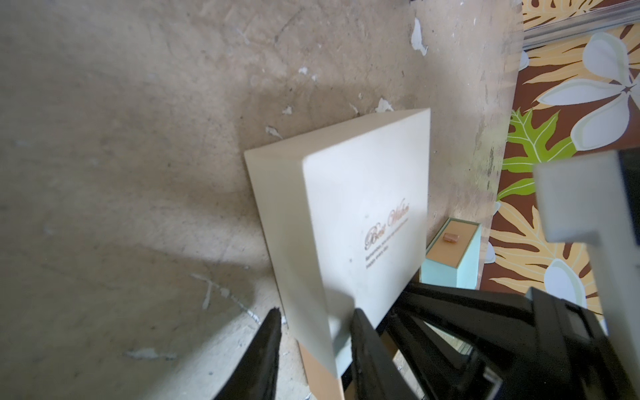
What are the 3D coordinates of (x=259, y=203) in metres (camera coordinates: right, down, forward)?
(-0.024, 0.003, 0.093)

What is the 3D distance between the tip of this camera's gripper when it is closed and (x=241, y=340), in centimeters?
3.6

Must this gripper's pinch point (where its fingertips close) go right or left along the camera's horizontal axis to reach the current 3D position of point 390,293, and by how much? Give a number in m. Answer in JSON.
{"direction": "right", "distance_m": 0.039}

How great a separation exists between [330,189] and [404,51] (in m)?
0.15

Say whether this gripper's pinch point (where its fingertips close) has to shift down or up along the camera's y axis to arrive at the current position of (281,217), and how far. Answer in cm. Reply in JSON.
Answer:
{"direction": "up", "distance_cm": 4.3}

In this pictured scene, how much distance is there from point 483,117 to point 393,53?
0.980 feet

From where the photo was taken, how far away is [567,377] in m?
0.08

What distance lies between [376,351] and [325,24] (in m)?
0.13

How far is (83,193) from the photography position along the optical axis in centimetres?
6.1

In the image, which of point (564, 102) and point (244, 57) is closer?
point (244, 57)

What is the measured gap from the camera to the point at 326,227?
75 millimetres

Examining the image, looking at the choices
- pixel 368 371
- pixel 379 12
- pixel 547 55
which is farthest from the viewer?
pixel 547 55

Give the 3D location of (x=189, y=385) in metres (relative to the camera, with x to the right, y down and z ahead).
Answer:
(-0.050, 0.069, 0.088)

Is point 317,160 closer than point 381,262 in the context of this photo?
Yes

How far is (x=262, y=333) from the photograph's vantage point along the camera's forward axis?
0.08 m

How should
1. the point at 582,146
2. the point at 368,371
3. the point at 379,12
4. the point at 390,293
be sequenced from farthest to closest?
the point at 582,146 > the point at 379,12 > the point at 390,293 > the point at 368,371

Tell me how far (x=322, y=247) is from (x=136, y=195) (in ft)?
0.20

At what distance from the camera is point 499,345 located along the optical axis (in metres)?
0.09

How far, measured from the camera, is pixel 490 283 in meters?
0.61

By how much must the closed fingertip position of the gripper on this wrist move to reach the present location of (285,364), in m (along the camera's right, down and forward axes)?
(-0.018, 0.036, 0.028)

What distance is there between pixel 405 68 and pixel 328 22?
3.33 inches

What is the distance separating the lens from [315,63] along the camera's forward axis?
4.31 inches

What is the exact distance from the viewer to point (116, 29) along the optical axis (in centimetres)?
6.1

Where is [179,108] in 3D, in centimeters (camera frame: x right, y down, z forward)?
(-4.5, -2.7, 7.3)

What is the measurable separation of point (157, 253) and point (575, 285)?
78.3 cm

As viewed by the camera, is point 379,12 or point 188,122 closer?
point 188,122

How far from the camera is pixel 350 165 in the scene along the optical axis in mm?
79
